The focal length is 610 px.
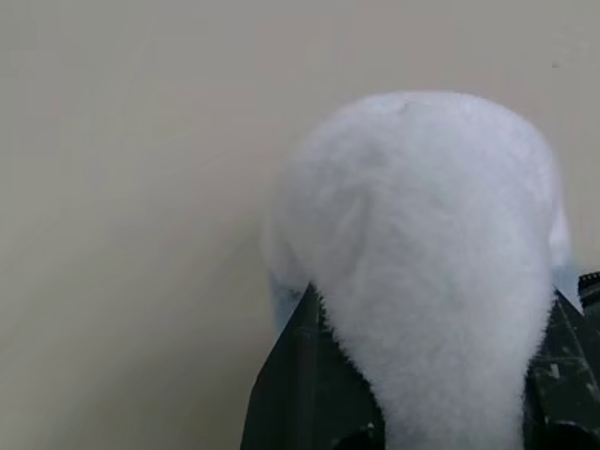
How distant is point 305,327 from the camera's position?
0.068 m

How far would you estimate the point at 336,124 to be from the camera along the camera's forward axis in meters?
0.078

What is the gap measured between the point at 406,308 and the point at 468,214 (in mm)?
12

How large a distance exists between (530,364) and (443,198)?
1.9 centimetres

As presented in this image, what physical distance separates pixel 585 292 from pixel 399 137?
0.262 ft

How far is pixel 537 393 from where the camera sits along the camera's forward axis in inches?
2.30

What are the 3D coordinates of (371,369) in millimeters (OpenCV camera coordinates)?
(8, 15, 63)

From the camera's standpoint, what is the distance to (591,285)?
0.127 meters

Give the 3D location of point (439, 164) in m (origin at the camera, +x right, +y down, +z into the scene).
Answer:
(0.016, -0.007, 0.066)

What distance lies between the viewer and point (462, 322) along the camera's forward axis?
61 millimetres

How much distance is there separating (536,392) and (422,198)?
23 millimetres

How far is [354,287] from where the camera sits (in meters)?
0.066

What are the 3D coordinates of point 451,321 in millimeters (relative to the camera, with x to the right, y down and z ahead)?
(15, 10, 61)

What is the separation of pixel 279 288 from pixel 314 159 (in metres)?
0.021

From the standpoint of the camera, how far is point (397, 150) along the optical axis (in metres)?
0.068

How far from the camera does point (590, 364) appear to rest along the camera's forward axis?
61mm

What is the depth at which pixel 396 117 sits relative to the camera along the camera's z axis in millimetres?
72
